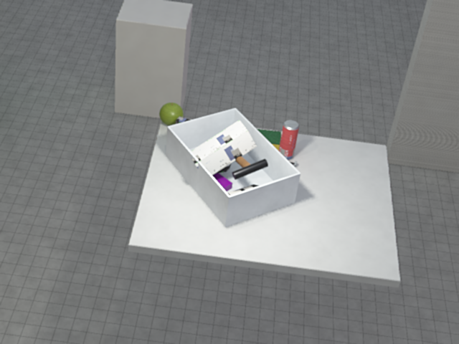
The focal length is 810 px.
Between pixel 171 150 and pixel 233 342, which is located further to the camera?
pixel 233 342

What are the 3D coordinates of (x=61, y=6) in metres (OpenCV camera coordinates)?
(-1.003, -0.990, 4.859)

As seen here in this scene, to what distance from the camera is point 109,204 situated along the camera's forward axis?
3.550 m

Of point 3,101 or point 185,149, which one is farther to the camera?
point 3,101

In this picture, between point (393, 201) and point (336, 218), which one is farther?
point (393, 201)

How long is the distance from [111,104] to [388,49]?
174.9 centimetres

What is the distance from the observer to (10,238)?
131.22 inches

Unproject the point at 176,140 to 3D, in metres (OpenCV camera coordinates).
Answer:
(-0.168, -0.099, 2.591)

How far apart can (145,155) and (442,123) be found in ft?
4.598

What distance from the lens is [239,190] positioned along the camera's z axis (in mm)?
2500

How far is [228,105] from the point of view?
4.227 m

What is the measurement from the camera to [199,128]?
106.35 inches

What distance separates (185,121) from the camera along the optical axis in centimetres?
273.1

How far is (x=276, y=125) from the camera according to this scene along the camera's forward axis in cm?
413.6

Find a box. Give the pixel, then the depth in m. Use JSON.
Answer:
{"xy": [224, 147], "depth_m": 2.506}

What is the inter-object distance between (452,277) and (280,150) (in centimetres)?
114.6

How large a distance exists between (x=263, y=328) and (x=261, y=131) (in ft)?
2.609

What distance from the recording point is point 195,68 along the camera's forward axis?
447.3 centimetres

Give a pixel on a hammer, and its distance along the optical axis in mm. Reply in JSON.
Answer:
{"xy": [248, 167], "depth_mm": 2460}
